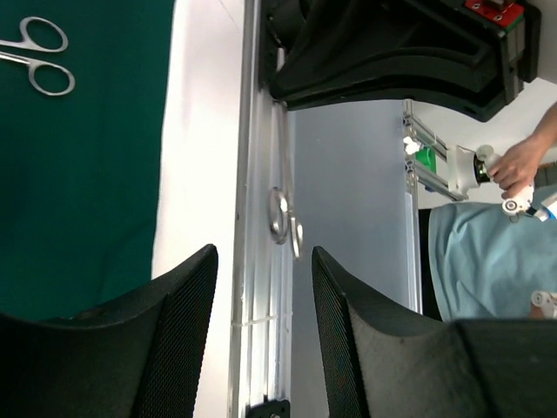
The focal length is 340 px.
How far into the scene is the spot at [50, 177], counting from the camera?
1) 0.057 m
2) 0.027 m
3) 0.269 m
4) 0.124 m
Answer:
3
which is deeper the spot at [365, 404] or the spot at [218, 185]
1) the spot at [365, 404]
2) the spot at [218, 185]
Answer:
2
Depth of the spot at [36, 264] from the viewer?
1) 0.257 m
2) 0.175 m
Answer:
1
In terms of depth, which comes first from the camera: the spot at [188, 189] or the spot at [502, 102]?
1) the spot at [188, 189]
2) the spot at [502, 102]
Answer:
2
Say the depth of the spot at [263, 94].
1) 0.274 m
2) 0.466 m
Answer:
2
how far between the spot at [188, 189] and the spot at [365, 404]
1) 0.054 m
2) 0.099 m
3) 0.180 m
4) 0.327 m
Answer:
4
